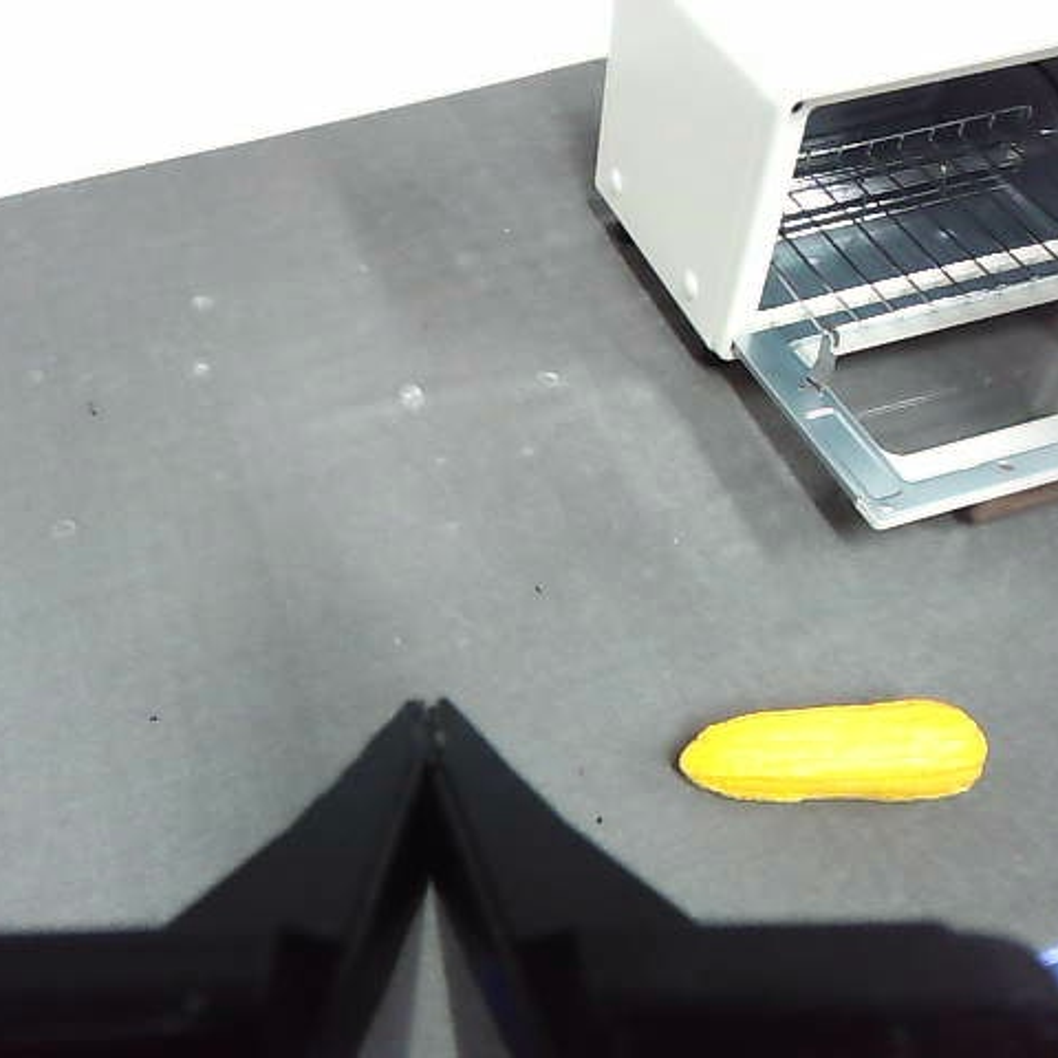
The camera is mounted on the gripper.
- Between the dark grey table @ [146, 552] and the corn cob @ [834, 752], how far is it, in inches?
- Going straight from the corn cob @ [834, 752] to the dark grey table @ [146, 552] covers 15.1 in.
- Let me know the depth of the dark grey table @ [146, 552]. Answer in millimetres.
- The dark grey table @ [146, 552] lies at roughly 590 mm from the camera.
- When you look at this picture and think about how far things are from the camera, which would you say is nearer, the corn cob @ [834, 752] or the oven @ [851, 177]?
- Looking at the corn cob @ [834, 752] and the oven @ [851, 177], what sits nearer the lens is the corn cob.
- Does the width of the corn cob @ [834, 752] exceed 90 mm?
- No.
